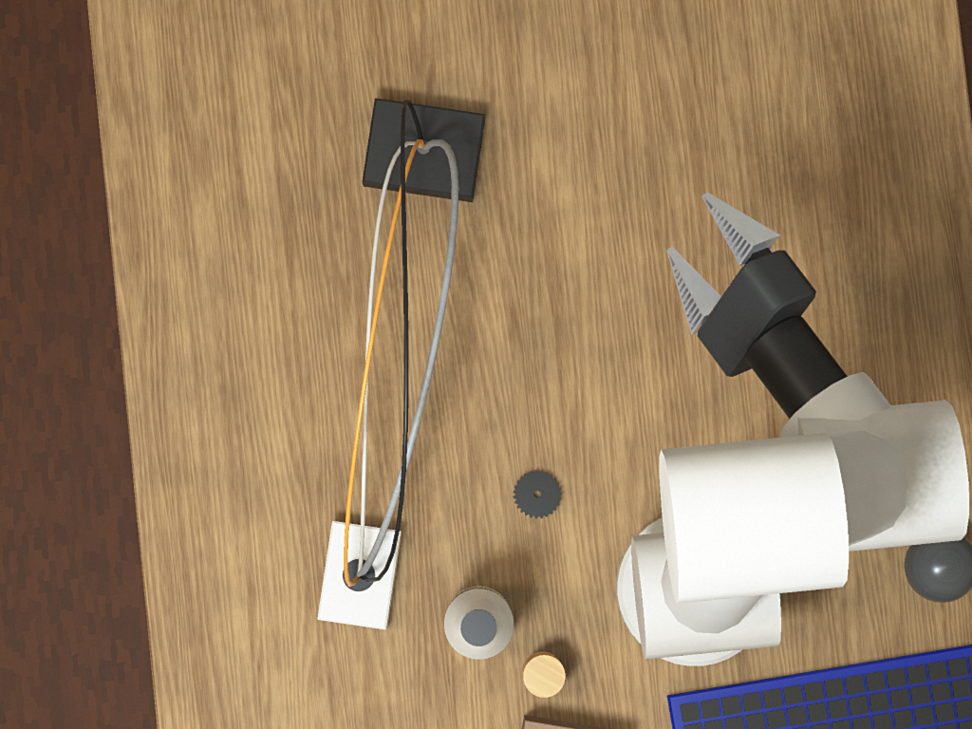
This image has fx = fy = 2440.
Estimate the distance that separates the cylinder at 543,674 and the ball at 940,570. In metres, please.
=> 0.37
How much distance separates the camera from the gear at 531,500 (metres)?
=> 2.23
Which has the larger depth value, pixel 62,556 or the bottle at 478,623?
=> pixel 62,556
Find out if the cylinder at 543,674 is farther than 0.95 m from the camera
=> yes
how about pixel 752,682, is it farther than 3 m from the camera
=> no
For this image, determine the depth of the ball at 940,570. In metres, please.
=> 2.17
